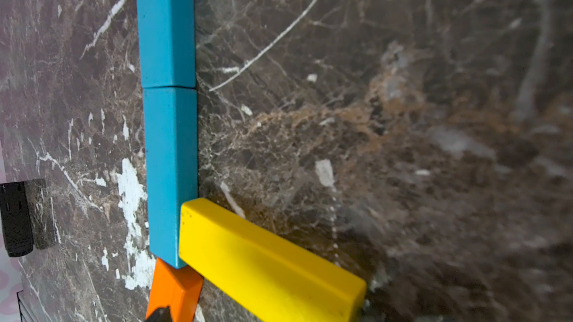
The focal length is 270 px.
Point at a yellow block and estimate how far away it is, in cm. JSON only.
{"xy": [304, 296], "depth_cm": 9.6}
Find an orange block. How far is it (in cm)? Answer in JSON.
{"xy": [176, 288], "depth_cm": 15.0}
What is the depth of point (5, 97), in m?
0.41
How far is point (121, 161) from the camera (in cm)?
20.3
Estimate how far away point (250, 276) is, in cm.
11.2
